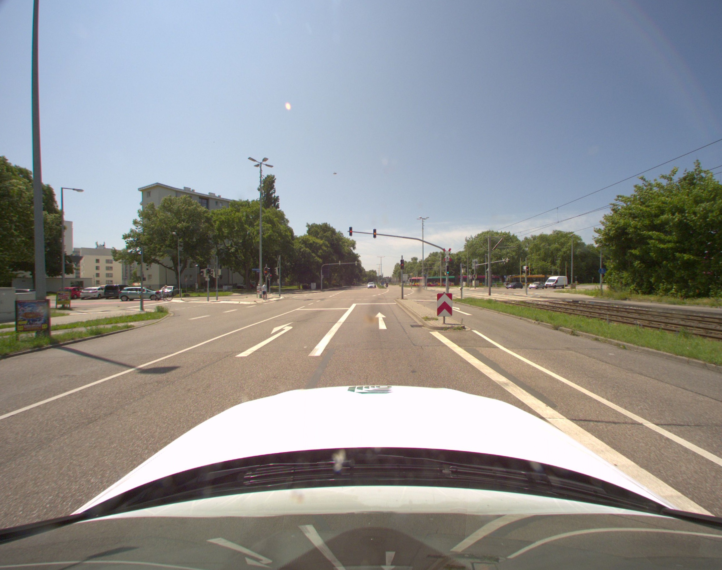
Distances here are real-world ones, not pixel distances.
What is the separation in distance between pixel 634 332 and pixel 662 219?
2110cm

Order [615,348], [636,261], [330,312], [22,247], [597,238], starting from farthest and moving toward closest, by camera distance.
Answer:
[597,238] → [636,261] → [22,247] → [330,312] → [615,348]

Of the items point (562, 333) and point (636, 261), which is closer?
point (562, 333)

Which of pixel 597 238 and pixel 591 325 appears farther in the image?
pixel 597 238

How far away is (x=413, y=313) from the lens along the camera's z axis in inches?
481

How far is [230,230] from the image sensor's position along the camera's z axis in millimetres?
45797

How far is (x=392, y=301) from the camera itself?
67.6 feet

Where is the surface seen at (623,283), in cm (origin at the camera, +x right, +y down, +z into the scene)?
(2478, 1, 2605)

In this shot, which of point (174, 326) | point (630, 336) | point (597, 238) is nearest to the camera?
point (630, 336)

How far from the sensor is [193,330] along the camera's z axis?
929 centimetres

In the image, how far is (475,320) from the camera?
10.6m

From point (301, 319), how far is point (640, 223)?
28.3 m

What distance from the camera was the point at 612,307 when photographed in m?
17.8

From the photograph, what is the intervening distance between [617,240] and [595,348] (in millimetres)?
25718

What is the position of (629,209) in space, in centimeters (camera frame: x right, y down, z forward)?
(2329, -647, 2391)

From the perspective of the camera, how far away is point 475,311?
47.1 ft

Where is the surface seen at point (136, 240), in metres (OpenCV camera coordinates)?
(-39.57, -7.23, 46.57)

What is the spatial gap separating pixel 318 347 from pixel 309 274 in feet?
179

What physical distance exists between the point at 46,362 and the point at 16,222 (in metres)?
23.5

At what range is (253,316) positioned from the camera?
13448 millimetres

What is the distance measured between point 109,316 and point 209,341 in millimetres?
12408

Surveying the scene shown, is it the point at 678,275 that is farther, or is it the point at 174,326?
the point at 678,275

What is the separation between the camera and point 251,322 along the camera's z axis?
1069cm
